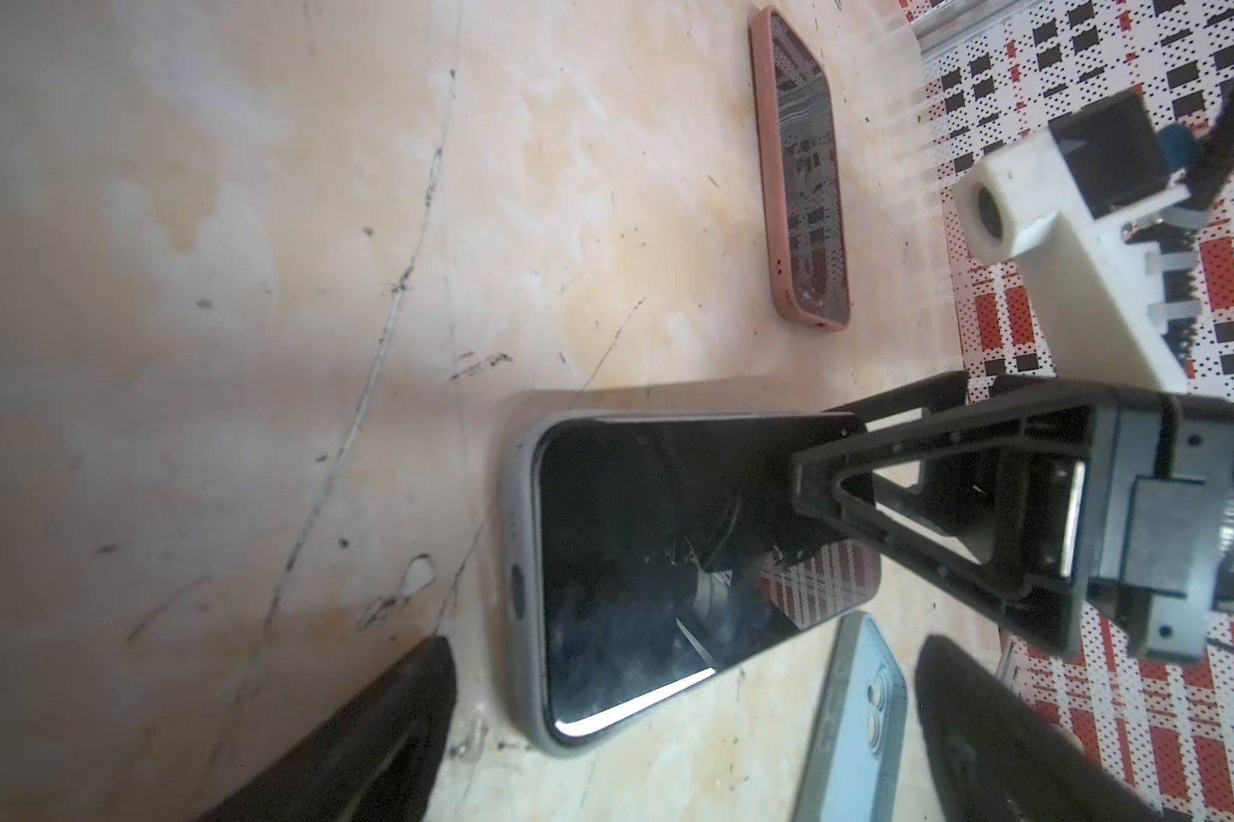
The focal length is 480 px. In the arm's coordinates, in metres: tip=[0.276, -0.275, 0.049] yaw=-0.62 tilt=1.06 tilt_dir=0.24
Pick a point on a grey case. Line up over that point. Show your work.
Grey case: pixel (521, 562)
Spot straight below the gripper: (584, 648)
Error right in the picture ~ -0.016 m
Error up in the picture ~ 0.018 m
Picture right, in the arm's axes = (cos(yaw), sin(yaw)) = (cos(-0.62), sin(-0.62)) = (0.814, -0.581)
Picture up, in the arm's axes = (-sin(yaw), cos(yaw)) = (0.581, 0.814)
Move = error right * picture right + error up * picture up = -0.016 * (0.814, -0.581) + 0.018 * (0.581, 0.814) = (-0.003, 0.024) m
Target = tip + move = (0.276, -0.275) + (-0.003, 0.024) = (0.273, -0.251) m
Distance to move = sqrt((-0.003)**2 + 0.024**2) = 0.024 m
Lined up before the move (within 0.02 m)? 0.024 >= 0.02, so no
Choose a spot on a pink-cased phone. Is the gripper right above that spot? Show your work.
Pink-cased phone: pixel (803, 176)
Spot straight below the gripper: (584, 648)
Error right in the picture ~ 0.119 m
Error up in the picture ~ 0.187 m
Picture right, in the arm's axes = (cos(yaw), sin(yaw)) = (cos(-0.62), sin(-0.62)) = (0.814, -0.581)
Picture up, in the arm's axes = (-sin(yaw), cos(yaw)) = (0.581, 0.814)
Move = error right * picture right + error up * picture up = 0.119 * (0.814, -0.581) + 0.187 * (0.581, 0.814) = (0.206, 0.083) m
Target = tip + move = (0.276, -0.275) + (0.206, 0.083) = (0.482, -0.192) m
Distance to move = sqrt(0.206**2 + 0.083**2) = 0.222 m
Lined up (within 0.02 m)? 0.222 >= 0.02, so no
